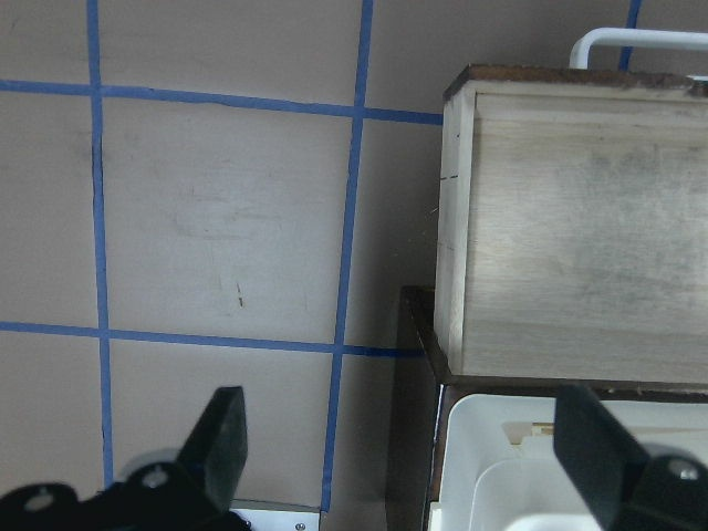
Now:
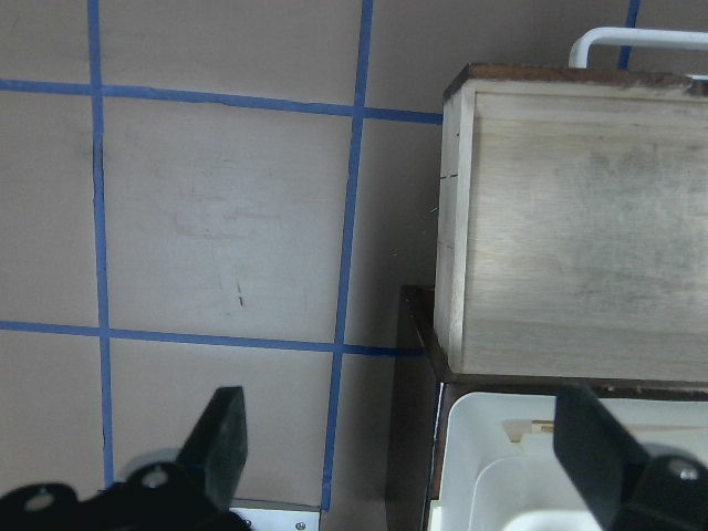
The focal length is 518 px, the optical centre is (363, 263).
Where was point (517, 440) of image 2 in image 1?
[517, 443]
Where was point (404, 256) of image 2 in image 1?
[404, 256]
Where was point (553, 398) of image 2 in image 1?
[553, 400]
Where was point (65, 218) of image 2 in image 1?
[65, 219]
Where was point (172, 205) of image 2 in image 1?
[171, 205]
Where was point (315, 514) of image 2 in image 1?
[315, 515]
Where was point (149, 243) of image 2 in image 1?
[149, 244]
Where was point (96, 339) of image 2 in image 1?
[96, 340]
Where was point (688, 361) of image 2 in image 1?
[689, 362]
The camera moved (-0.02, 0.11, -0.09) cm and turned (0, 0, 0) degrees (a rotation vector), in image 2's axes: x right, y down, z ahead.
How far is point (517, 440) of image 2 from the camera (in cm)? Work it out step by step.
In image 1: (517, 443)
Lens distortion: small
Corrected for the turn = (517, 443) rotated by (0, 0, 0) degrees = (517, 443)
Parallax in y = 443 − 440 = 3 px, too small to triangulate
Depth ≈ 27.7 cm
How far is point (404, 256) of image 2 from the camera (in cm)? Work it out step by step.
In image 1: (404, 256)
Lens distortion: small
Corrected for the turn = (404, 256) rotated by (0, 0, 0) degrees = (404, 256)
Parallax in x = 404 − 404 = 0 px, too small to triangulate
Depth ≈ 51.6 cm
